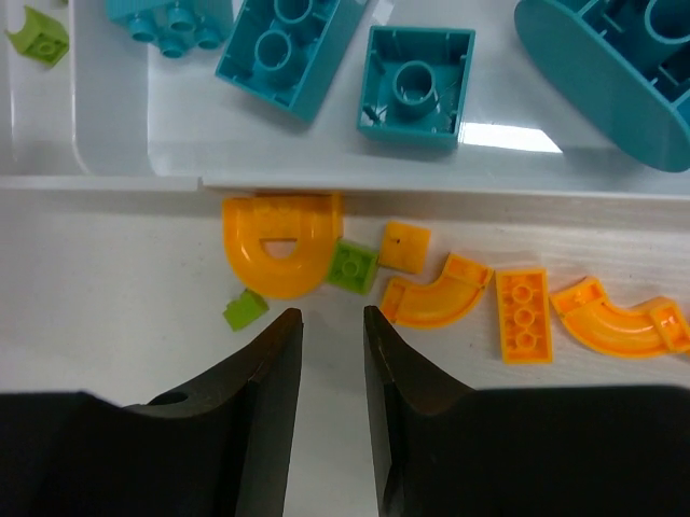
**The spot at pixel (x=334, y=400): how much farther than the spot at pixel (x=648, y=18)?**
The spot at pixel (x=334, y=400) is farther from the camera than the spot at pixel (x=648, y=18) by 7.8 centimetres.

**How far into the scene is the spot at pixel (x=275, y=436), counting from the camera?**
From the viewpoint of this photo, the spot at pixel (x=275, y=436) is 9.8 centimetres away.

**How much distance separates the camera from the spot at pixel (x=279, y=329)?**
Measured from the camera, the spot at pixel (x=279, y=329) is 12.2 centimetres away.

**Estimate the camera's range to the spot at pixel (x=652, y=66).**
Judging by eye, the spot at pixel (x=652, y=66) is 10.2 centimetres from the camera.

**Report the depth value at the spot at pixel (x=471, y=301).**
In camera coordinates, the spot at pixel (x=471, y=301) has a depth of 15.1 centimetres.

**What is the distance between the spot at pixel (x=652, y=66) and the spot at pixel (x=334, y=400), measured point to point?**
The real-world distance between the spot at pixel (x=652, y=66) and the spot at pixel (x=334, y=400) is approximately 15.0 centimetres.

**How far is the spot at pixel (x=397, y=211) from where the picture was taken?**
The scene depth at the spot at pixel (x=397, y=211) is 16.0 centimetres.

